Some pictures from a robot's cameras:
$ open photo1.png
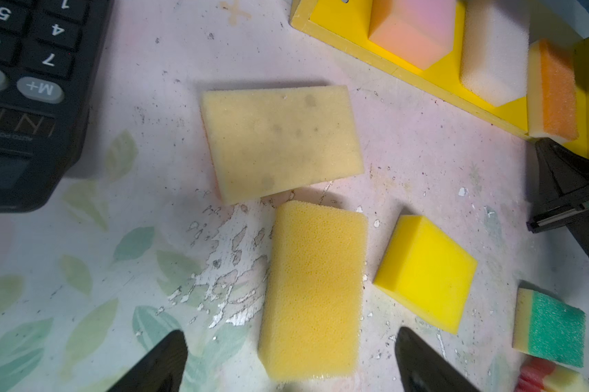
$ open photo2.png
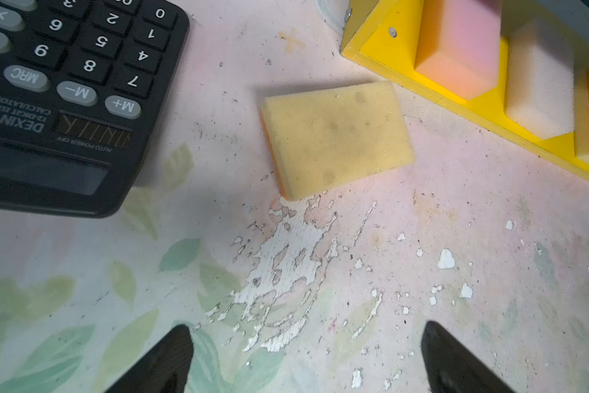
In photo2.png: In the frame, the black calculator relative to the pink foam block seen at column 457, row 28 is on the left.
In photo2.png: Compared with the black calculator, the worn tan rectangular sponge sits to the right in the photo.
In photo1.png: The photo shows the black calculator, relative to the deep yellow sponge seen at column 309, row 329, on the left.
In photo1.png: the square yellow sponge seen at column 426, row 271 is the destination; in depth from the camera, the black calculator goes farther
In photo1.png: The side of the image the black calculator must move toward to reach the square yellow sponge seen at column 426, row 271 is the right.
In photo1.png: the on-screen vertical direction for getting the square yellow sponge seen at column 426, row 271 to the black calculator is up
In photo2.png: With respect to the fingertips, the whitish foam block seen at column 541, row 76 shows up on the right side of the frame.
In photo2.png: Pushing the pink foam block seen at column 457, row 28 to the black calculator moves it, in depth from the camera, closer
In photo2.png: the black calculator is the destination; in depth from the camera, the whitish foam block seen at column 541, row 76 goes closer
